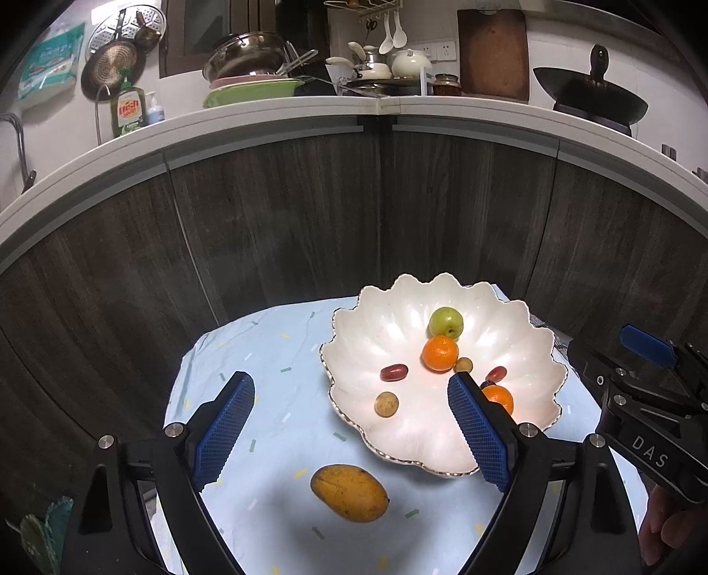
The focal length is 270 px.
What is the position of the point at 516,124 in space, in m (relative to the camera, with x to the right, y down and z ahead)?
(0.260, -0.274, 0.297)

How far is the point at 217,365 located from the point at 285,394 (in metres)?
0.115

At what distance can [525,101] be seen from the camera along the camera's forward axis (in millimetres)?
573

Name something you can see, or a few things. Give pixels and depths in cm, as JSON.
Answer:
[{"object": "mango", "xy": [350, 493], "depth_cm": 18.9}, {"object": "cloth", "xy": [248, 354], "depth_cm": 36.2}]

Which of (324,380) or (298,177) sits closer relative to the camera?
(324,380)

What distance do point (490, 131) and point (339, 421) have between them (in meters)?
0.497

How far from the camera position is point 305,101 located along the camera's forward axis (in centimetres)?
36.3

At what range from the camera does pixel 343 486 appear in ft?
0.644

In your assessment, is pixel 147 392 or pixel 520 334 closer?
pixel 520 334

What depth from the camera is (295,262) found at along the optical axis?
1.754 ft

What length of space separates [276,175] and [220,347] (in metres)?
0.298

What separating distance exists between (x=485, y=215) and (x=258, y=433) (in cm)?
50.1

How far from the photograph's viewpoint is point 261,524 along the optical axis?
7.15 inches

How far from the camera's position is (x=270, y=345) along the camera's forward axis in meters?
0.377

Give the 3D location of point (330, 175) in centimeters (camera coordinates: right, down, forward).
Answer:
(-3.8, -24.7, 49.9)

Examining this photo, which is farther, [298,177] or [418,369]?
[298,177]

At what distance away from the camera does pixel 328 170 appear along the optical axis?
19.27 inches

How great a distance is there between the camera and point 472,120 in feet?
1.190
